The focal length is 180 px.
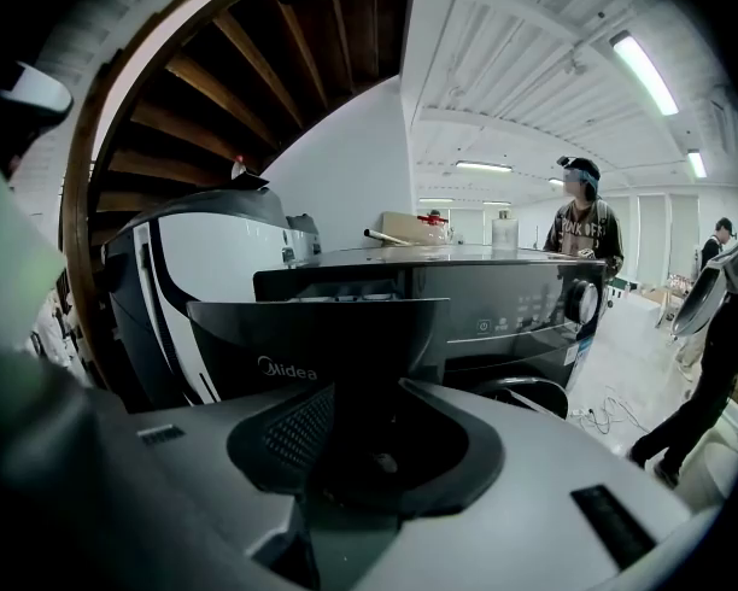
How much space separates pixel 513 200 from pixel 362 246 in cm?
613.1

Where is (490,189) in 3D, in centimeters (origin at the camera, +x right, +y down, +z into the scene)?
(353.2, -304.6, 426.6)

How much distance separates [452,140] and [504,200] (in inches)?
154.07

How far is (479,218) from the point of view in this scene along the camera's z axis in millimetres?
5914

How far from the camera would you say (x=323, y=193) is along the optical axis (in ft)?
4.685

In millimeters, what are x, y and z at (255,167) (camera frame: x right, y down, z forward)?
(-977, -1099, 1205)

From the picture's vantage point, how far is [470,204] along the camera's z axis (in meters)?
5.348

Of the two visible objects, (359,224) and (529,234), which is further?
(529,234)

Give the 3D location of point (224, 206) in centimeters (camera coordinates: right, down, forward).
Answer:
(-34.2, -20.9, 33.8)

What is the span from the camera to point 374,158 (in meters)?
1.350

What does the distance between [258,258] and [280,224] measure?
18.9 centimetres

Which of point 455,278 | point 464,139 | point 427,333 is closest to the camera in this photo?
point 427,333

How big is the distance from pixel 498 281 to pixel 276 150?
6.033ft

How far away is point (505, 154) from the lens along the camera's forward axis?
2459 millimetres

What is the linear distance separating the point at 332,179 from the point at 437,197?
4892mm

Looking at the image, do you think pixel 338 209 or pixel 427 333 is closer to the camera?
pixel 427 333

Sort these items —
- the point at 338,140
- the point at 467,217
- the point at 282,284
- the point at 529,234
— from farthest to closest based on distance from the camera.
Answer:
the point at 467,217
the point at 529,234
the point at 338,140
the point at 282,284

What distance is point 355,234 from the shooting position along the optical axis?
1.566m

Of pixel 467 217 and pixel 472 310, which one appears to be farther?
pixel 467 217

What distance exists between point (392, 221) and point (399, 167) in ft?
1.684

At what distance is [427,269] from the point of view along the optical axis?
0.595ft

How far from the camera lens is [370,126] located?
1.235 meters

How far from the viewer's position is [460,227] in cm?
622.7
